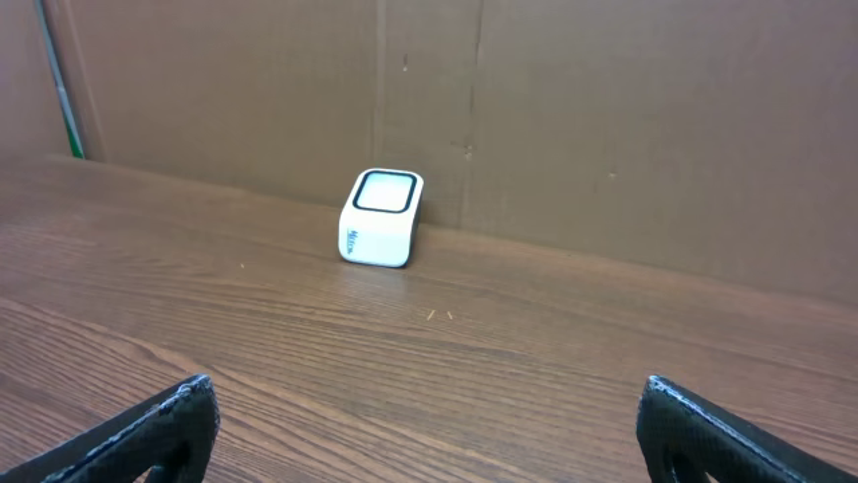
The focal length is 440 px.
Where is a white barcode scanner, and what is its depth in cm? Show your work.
Position in the image: (380, 216)
Endpoints: (342, 211), (418, 222)
Apparent span = sqrt((418 - 342)**2 + (222 - 211)**2) = 77 px
Actual span ~ 9.4 cm
Distance from the camera = focal length * actual span / apparent span = 440 * 9.4 / 77 = 53.7 cm
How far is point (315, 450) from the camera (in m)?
0.297
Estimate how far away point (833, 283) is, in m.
0.525
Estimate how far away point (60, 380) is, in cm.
34.0
